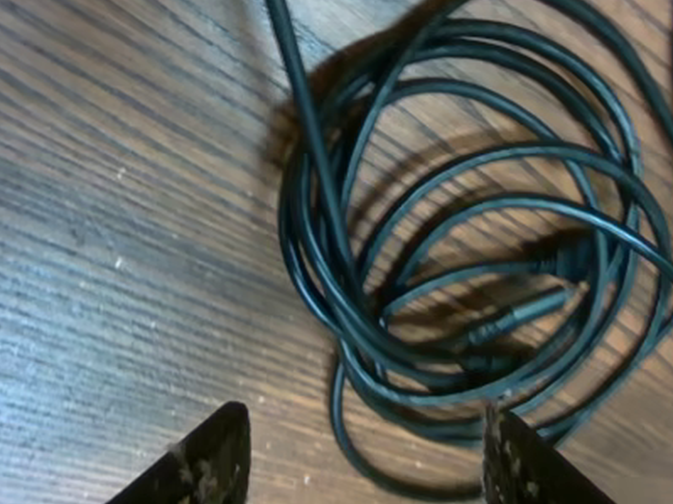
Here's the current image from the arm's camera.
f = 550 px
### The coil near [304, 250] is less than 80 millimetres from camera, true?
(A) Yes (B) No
(B) No

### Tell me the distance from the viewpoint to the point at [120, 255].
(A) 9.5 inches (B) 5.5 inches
(B) 5.5 inches

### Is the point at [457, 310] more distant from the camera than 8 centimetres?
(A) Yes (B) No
(A) Yes

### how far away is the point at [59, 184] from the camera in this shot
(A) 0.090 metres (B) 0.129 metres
(B) 0.129 metres

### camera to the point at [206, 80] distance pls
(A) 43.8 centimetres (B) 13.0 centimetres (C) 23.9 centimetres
(B) 13.0 centimetres

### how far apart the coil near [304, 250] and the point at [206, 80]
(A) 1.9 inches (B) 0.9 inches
(A) 1.9 inches

